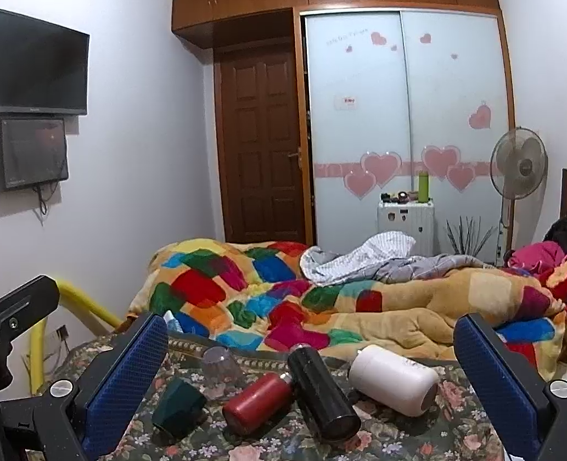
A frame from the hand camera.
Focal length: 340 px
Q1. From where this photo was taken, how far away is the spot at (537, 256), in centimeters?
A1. about 117.6 cm

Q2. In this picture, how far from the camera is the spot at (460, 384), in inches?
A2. about 20.7 in

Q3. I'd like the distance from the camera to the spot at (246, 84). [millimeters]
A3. about 2896 mm

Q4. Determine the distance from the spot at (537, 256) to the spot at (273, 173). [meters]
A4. about 2.292 m

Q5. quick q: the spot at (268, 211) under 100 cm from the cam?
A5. no

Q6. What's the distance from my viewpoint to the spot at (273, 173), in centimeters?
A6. about 302.6 cm

